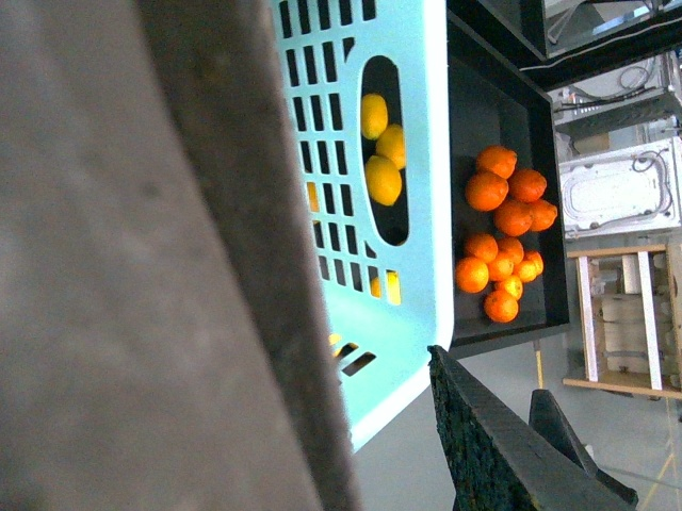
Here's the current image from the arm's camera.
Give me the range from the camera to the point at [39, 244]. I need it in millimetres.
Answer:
65 mm.
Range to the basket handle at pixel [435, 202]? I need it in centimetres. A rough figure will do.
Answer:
24 cm.
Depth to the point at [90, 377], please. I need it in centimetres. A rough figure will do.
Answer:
7 cm.
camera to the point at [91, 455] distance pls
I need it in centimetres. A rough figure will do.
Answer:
6 cm.
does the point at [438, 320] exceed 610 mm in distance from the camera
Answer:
No.
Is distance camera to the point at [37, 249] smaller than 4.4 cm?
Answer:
No.
